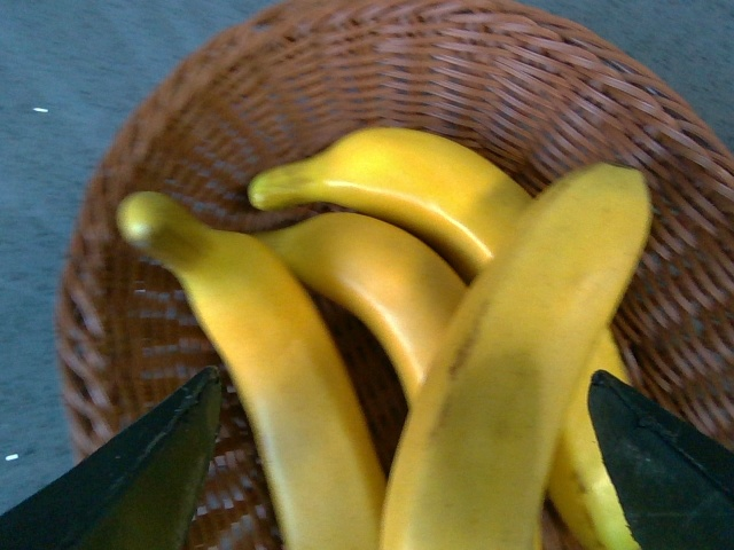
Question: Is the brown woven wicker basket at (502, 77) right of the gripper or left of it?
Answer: Right.

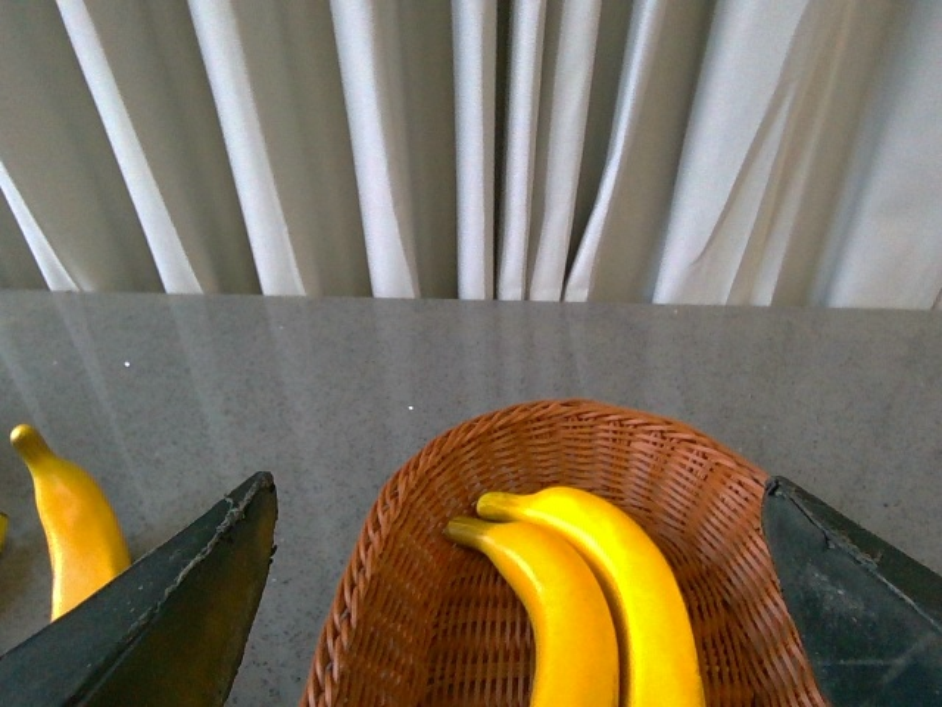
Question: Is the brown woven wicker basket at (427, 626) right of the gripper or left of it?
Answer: Left.

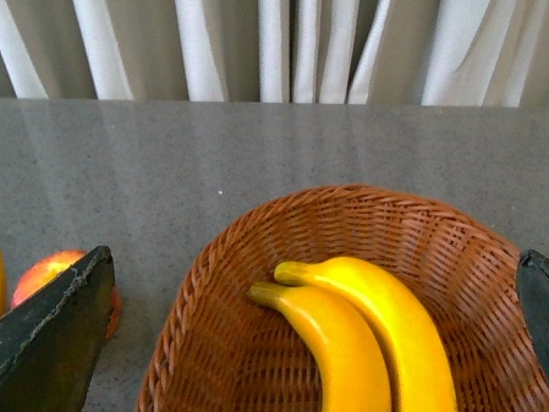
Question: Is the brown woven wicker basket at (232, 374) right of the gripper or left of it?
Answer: Left.

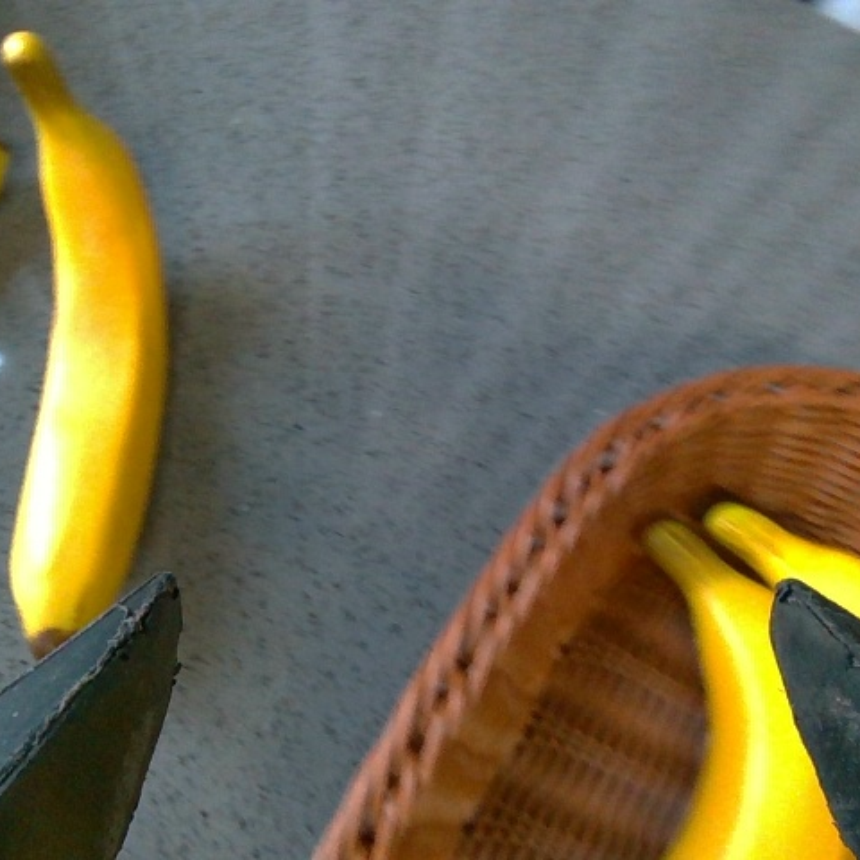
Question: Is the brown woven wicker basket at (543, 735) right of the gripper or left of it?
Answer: Right.

